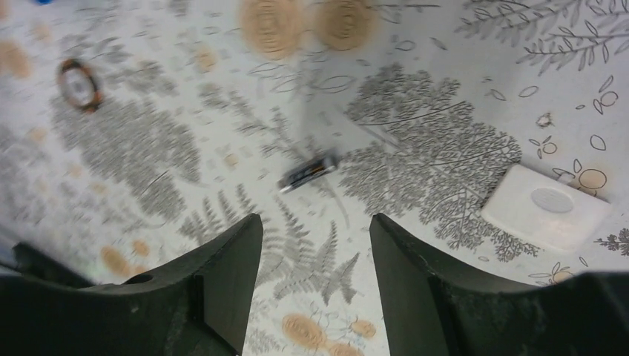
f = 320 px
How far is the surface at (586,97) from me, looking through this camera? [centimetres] 13.8
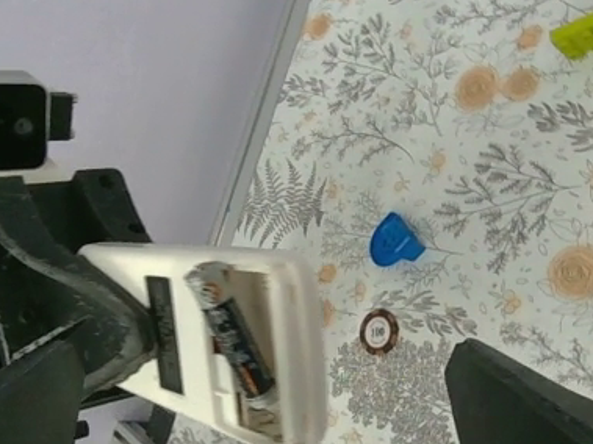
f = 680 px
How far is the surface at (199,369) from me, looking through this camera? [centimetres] 19.3
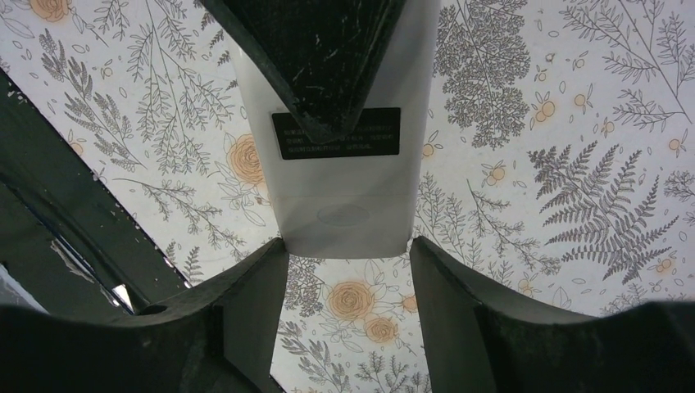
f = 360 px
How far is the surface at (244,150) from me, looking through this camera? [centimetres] 27.4
